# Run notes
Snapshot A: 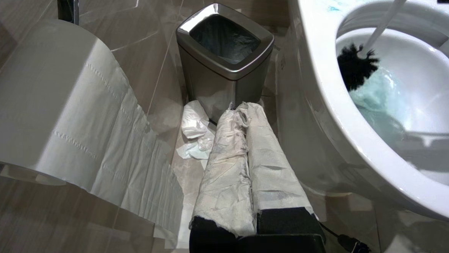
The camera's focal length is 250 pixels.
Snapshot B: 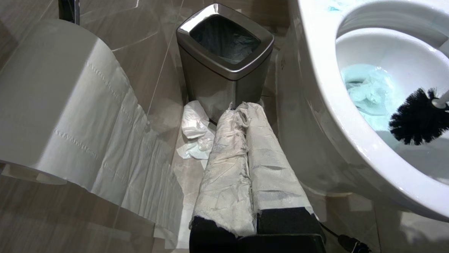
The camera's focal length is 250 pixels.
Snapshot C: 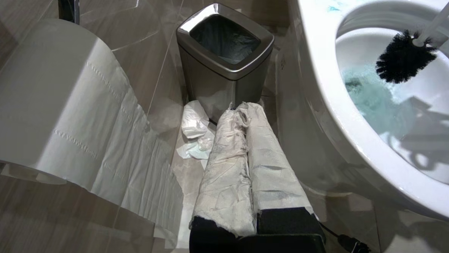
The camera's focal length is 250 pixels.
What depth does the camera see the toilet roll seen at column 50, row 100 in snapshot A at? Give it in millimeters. 150
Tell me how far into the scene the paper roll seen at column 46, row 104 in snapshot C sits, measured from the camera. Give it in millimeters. 148
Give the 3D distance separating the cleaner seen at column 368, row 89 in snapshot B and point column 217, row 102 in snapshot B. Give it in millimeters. 392
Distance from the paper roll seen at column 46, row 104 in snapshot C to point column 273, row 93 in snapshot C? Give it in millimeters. 873
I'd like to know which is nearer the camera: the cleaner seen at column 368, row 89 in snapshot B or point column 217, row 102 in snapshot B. cleaner seen at column 368, row 89 in snapshot B
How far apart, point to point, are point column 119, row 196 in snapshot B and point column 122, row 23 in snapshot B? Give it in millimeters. 286
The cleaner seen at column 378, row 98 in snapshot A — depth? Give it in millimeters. 601
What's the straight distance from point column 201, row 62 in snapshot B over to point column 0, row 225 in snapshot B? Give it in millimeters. 500
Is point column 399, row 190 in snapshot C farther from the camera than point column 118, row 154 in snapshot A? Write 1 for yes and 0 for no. 1
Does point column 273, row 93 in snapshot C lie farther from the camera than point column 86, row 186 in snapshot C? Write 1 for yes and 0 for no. 1
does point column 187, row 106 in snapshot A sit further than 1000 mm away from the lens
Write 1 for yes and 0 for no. 0
